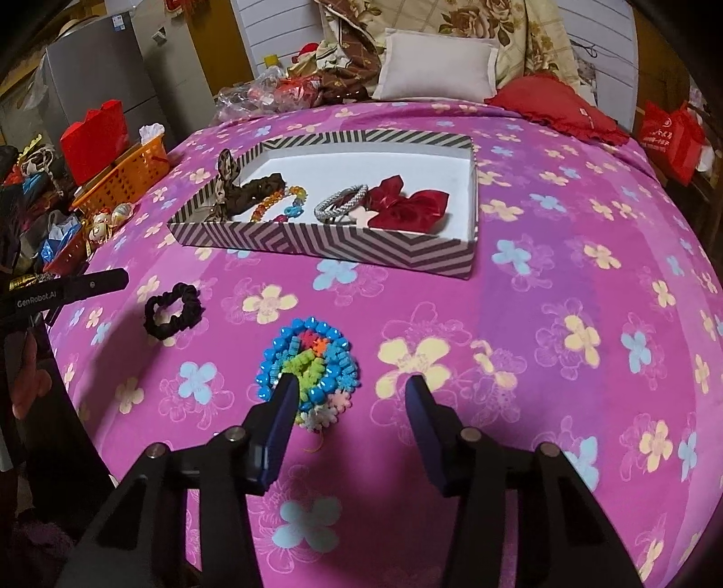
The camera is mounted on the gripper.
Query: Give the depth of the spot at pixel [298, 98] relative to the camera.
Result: 75.9 centimetres.
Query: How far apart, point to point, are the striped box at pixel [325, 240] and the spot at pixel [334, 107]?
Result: 64.6 centimetres.
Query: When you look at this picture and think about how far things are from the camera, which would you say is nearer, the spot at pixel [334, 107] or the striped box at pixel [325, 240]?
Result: The striped box at pixel [325, 240].
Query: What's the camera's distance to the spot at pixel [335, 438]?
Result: 14.0 centimetres.
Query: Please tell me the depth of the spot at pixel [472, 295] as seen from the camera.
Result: 18.0 centimetres.
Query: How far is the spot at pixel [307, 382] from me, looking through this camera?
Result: 15.7 centimetres.
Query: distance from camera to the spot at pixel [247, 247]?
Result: 25.0 centimetres.
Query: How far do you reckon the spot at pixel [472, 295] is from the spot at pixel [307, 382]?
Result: 12.5 centimetres.
